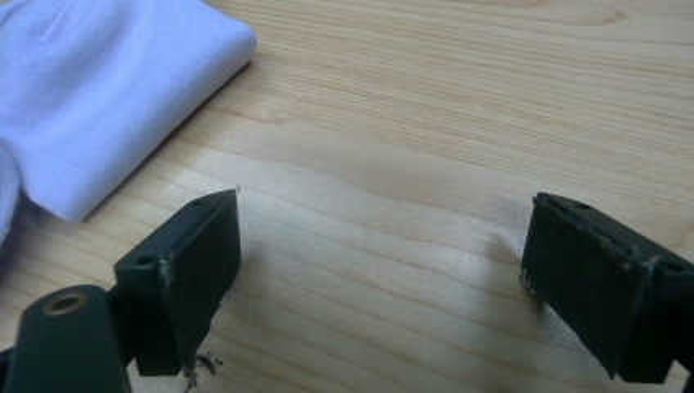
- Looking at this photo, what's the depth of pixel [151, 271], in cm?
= 5.8
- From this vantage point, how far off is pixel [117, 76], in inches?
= 4.5
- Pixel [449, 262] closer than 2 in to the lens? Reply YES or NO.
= NO
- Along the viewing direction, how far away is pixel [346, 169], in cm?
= 11.5
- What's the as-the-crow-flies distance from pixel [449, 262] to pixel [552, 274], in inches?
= 1.1
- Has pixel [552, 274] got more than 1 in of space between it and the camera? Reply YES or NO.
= YES
